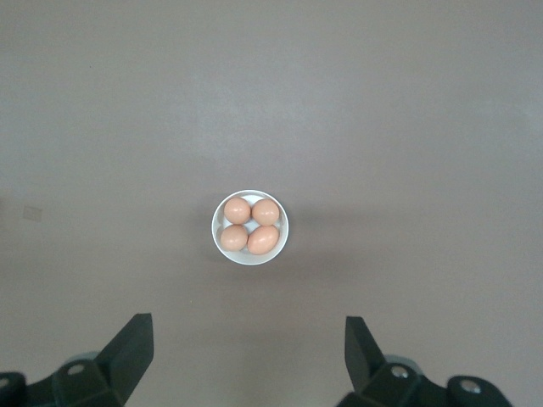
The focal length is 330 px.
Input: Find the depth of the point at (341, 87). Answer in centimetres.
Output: 52.6 centimetres
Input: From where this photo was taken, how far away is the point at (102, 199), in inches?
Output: 21.4 inches
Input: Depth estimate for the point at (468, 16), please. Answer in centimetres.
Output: 51.4 centimetres
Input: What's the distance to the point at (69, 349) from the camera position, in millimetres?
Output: 580 millimetres
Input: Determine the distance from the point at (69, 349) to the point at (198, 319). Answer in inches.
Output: 9.4 inches
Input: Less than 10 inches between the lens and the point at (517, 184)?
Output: nope
